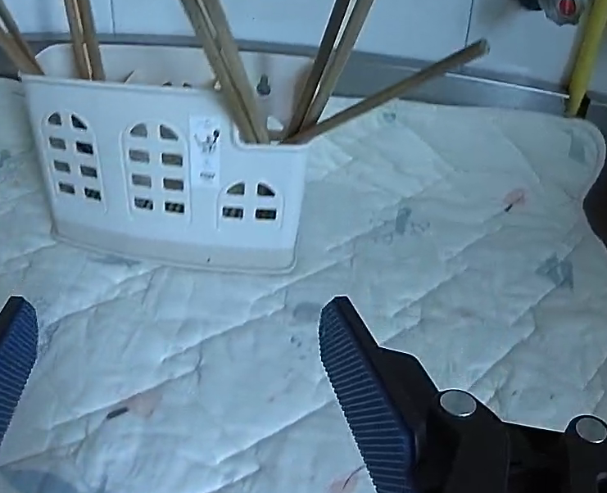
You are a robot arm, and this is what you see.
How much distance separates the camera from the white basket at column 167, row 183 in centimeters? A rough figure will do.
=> 32
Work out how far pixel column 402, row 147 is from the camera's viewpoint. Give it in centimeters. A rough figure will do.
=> 44
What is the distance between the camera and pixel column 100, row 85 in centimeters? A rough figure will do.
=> 27
